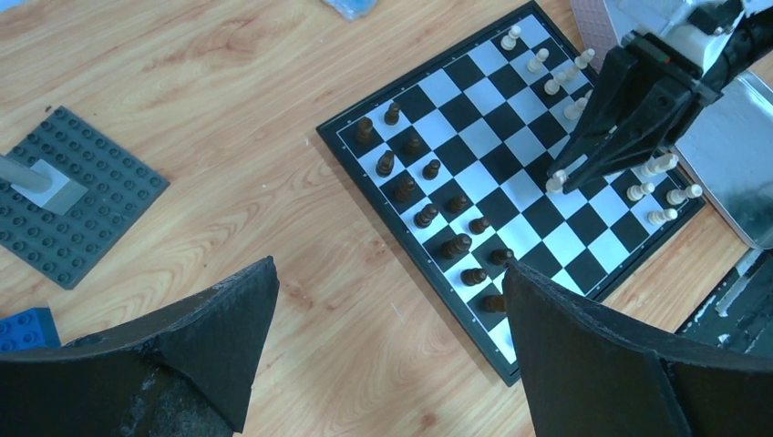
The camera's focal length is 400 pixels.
The forward offset of the board at column 492, row 127 from the gripper's fingertips along the approach axis is 0.271 m.
Laterally, the dark grey studded baseplate lies away from the gripper tips by 0.297 m left.
Measured from the fingertips, the blue block at column 27, row 330 is 0.356 m away.
From where the picture was taken, the dark grey studded baseplate is about 0.352 m away.
